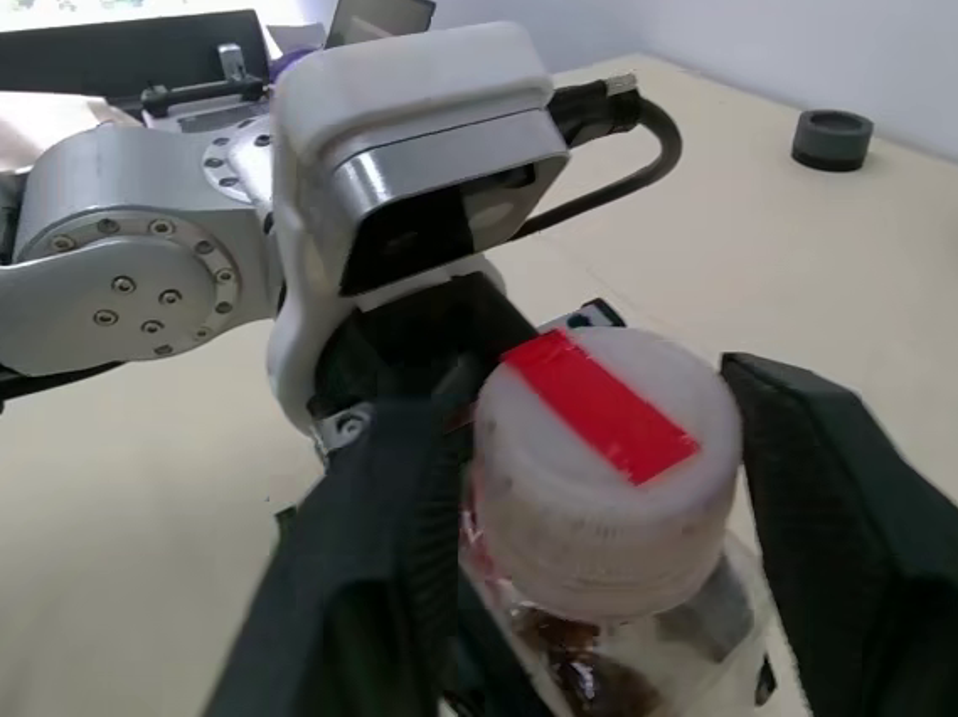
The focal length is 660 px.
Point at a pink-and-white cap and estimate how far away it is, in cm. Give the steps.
Location: (605, 445)
Edges: (607, 329), (607, 621)
Apparent size = 621 - 329 = 292 px
Actual size ≈ 4.3 cm
Distance from the camera = focal length × actual size / apparent size = 660 × 4.3 / 292 = 9.7 cm
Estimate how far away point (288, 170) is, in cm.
11.8
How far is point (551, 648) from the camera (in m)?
0.105
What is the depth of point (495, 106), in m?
0.115
